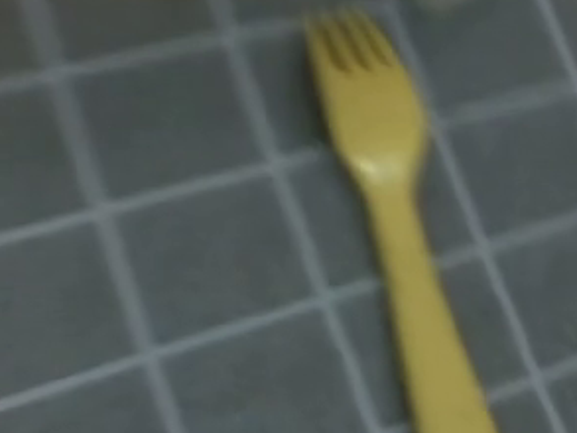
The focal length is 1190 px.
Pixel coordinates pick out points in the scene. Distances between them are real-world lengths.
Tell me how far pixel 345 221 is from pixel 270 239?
0.022 meters

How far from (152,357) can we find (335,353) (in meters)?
0.048

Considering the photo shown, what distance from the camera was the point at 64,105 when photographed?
1.044 feet

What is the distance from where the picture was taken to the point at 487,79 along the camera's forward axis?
0.356 metres

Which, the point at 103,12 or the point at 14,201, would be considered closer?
the point at 14,201

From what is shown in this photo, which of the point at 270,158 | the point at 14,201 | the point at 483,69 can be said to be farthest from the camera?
the point at 483,69

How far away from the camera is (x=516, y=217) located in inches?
13.37

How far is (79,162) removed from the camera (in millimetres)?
313

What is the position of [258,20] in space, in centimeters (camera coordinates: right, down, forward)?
(-0.8, -5.5, 34.4)

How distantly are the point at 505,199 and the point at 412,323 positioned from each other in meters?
0.053

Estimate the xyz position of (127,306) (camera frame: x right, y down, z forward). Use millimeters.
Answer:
(-41, 23, 300)

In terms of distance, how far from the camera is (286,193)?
32.4cm

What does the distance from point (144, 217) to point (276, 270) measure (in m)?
0.037

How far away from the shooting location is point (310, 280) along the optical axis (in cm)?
31.6

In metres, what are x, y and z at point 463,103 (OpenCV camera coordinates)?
(0.051, -0.033, 0.350)

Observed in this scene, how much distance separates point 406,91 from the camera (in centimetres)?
33.1

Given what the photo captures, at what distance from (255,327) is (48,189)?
0.064 metres

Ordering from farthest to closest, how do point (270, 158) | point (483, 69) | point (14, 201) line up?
point (483, 69) > point (270, 158) > point (14, 201)

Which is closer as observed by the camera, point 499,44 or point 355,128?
point 355,128

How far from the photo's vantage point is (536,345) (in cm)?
32.5

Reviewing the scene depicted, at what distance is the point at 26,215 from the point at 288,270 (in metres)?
0.069

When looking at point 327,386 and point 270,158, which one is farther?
point 270,158

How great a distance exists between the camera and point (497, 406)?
31.5 cm
